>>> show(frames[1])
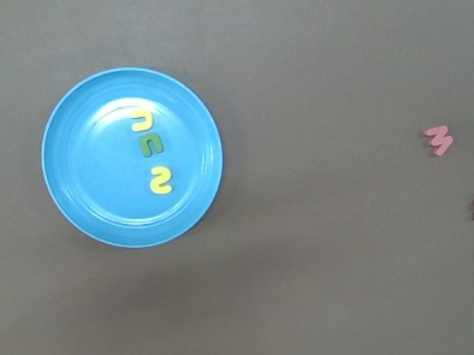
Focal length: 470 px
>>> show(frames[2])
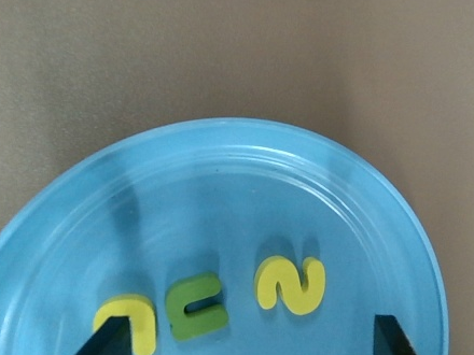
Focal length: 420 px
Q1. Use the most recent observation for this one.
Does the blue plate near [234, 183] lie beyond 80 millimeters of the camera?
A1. yes

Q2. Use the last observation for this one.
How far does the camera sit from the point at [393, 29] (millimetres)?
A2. approx. 201 millimeters

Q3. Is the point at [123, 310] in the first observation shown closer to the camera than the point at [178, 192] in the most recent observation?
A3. no

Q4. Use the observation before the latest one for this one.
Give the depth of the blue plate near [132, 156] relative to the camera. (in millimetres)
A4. approx. 523 millimeters

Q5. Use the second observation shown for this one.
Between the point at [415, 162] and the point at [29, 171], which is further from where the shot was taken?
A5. the point at [415, 162]

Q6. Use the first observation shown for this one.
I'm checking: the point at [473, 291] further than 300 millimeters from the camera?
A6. yes

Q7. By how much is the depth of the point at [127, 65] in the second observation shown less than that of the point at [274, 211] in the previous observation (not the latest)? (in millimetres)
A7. 385 millimeters

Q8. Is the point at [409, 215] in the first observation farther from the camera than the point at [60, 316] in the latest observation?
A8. yes

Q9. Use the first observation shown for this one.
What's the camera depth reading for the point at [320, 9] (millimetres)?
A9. approx. 537 millimeters

